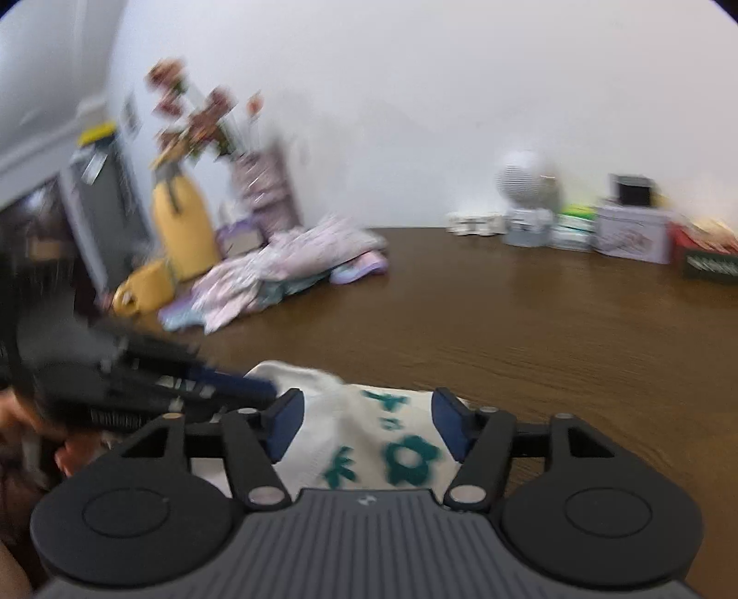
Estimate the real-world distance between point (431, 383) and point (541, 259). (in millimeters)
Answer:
254
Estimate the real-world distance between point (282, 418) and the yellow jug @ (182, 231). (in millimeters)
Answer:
762
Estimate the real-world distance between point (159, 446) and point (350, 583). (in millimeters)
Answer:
65
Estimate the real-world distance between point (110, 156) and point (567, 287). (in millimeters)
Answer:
3386
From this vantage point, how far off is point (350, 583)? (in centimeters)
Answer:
3.5
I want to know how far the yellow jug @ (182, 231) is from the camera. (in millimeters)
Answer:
708
